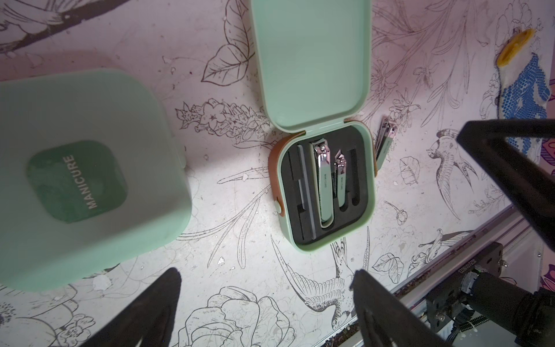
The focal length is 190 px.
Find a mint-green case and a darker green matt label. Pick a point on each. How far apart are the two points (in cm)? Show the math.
Mint-green case: pixel (95, 200), depth ≈ 11.5 cm
Darker green matt label: pixel (74, 172), depth ≈ 10.9 cm
Difference in the image plane ≈ 1.7 cm
Depth difference = 11.5 - 10.9 = 0.6 cm
Distance = √(difference in the image plane² + depth difference²) = √(1.7² + 0.6²) = 1.8 cm
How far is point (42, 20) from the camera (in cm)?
11.4
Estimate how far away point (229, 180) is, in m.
0.169
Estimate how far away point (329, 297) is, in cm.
23.5
